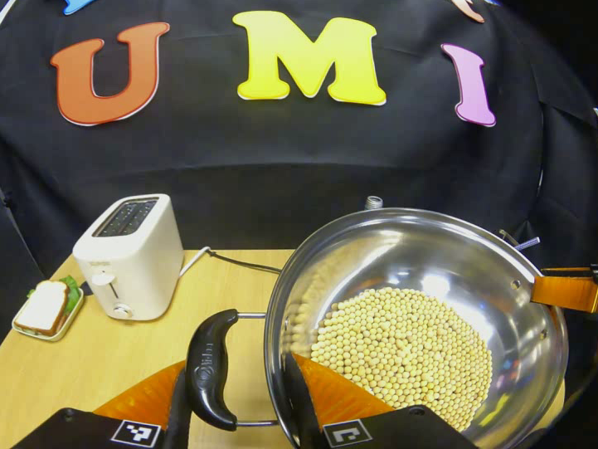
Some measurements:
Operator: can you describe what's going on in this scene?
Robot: a gripper with orange fingers is at a wooden table, by a shiny metal pan holding lots of small round beige beans. a white toaster and a sandwich on a small dish sit off to the left. behind it all hangs a black cloth with big colorful letters on it.
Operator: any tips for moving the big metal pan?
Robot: hold it by its handles and keep it level so nothing inside spills out.
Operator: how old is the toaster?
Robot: i can't tell the toaster's age from a photo.
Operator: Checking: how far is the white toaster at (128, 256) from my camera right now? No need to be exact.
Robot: around 29 cm
